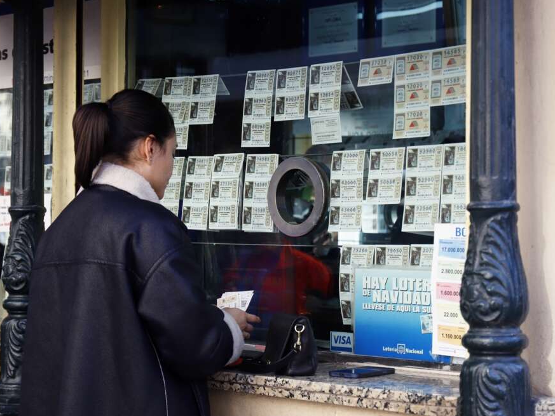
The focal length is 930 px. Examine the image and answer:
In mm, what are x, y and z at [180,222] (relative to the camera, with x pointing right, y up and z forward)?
(-309, -47, 2988)

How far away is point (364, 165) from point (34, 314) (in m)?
1.56

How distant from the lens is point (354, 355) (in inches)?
151

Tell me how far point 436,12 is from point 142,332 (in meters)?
1.79

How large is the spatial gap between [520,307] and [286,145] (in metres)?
1.67

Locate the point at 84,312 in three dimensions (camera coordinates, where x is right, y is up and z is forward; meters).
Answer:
(-0.59, -0.32, 2.86)

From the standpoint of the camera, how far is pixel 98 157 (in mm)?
2978

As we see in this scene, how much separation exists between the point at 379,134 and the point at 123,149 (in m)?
1.30

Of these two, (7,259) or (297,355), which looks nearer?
(297,355)

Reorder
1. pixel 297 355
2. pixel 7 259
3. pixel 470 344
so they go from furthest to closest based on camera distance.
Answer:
pixel 7 259 > pixel 297 355 > pixel 470 344

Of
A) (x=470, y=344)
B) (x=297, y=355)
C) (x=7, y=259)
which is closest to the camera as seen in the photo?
(x=470, y=344)

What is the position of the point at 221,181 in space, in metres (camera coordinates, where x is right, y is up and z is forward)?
(-0.26, 0.13, 4.37)

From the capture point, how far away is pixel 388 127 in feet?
12.7

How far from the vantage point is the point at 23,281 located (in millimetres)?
4148

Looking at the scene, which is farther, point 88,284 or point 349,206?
point 349,206

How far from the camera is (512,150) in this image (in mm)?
2834

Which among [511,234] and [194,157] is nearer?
[511,234]

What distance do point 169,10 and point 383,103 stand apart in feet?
4.19

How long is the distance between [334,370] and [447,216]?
0.74 m

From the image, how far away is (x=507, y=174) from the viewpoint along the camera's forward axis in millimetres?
2820

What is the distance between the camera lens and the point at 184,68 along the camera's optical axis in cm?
453

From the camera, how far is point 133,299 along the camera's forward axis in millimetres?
2829

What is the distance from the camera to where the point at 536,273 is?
2968 millimetres
